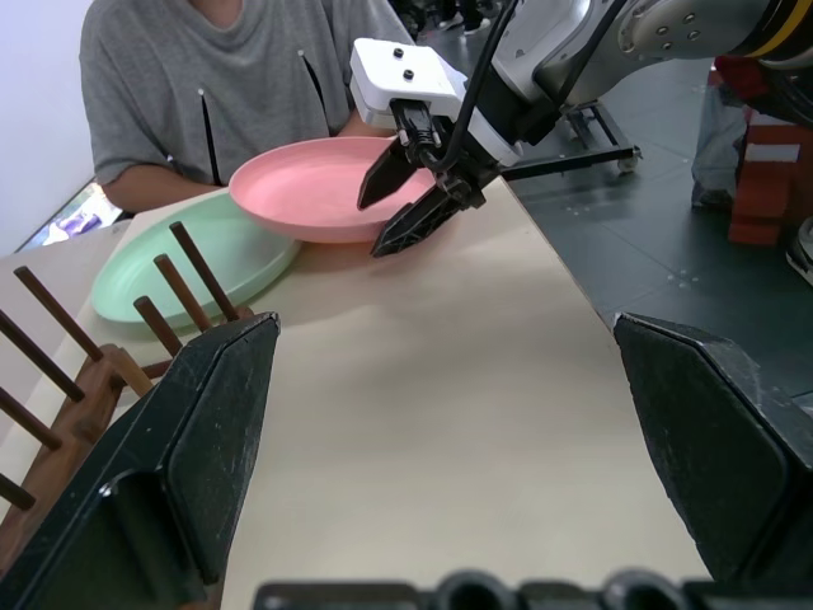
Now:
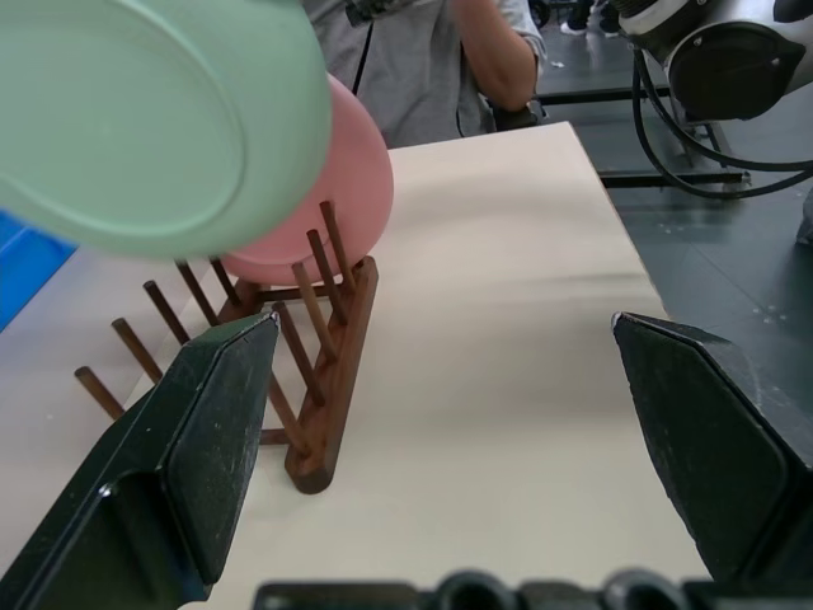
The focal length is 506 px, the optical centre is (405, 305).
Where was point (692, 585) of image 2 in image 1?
on the gripper
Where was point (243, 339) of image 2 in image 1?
on the gripper
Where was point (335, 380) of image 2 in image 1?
hidden
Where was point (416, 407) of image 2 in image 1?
[317, 494]
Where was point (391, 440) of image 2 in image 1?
[289, 549]
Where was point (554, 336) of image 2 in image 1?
[474, 366]
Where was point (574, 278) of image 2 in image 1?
[487, 290]
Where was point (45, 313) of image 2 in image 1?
out of view
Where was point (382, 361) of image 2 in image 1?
[272, 437]
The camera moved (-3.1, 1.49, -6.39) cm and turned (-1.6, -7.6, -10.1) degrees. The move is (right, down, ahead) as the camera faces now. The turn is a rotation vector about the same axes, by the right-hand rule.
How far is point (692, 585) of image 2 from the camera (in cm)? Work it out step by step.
Same point in image 1: it moves with the camera, so can't triangulate
Depth ≈ 5.0 cm
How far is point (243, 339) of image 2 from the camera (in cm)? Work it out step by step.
Same point in image 1: it moves with the camera, so can't triangulate
Depth ≈ 8.4 cm
